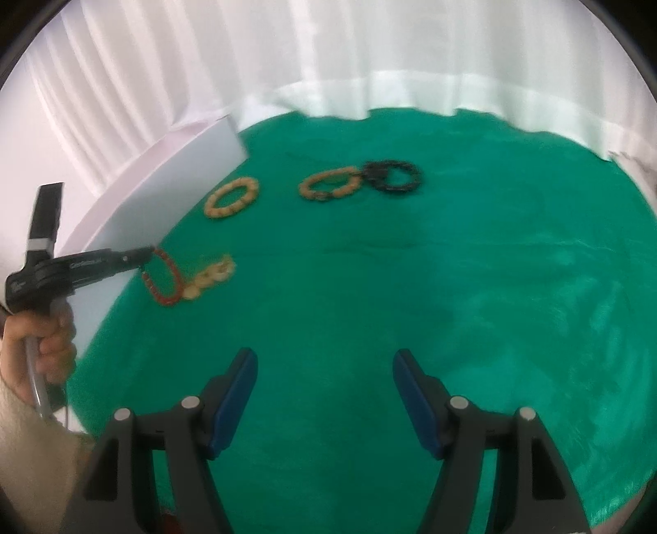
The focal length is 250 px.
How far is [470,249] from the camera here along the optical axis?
202 mm

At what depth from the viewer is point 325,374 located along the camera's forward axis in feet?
0.58

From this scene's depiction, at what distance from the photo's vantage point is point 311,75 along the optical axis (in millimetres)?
391

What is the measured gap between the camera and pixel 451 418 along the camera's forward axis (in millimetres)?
65

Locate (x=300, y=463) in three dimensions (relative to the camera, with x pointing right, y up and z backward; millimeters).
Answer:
(-17, -124, -141)

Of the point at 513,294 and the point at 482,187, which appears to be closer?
the point at 513,294

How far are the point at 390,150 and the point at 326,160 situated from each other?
96 millimetres

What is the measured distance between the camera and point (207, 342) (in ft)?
0.71

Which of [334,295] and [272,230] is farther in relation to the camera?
[272,230]

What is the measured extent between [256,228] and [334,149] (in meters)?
0.19

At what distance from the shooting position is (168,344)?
228 millimetres

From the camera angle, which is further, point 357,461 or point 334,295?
point 334,295

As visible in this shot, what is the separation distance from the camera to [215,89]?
42.5 cm

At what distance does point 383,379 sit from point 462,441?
0.11m

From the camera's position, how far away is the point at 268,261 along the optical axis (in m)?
0.26

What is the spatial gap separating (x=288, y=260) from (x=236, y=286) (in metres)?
0.06

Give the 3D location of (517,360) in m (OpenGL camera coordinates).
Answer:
(0.143, -0.057, -0.140)

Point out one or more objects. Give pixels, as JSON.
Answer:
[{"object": "red bracelet", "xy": [164, 279]}]
